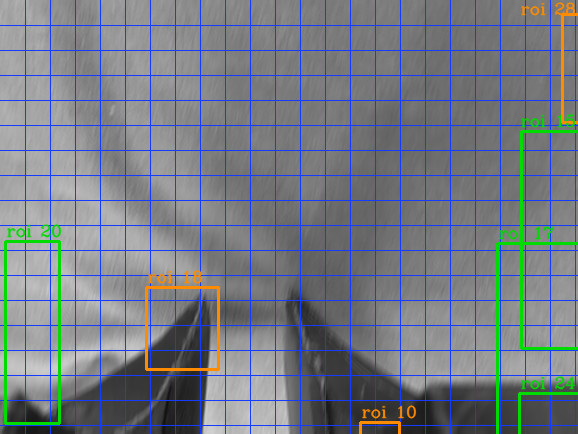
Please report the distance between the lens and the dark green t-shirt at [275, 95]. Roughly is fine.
123 millimeters
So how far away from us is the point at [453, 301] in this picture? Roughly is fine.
133 millimeters
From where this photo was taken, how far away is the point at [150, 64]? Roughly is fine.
128 millimeters
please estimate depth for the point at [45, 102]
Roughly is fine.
139 millimeters
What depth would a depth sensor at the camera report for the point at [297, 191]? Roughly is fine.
132 millimeters
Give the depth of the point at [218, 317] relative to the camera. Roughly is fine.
156 millimeters
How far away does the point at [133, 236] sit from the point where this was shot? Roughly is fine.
149 millimeters
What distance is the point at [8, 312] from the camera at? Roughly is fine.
178 millimeters
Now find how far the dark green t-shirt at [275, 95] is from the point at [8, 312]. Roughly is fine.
125 millimeters
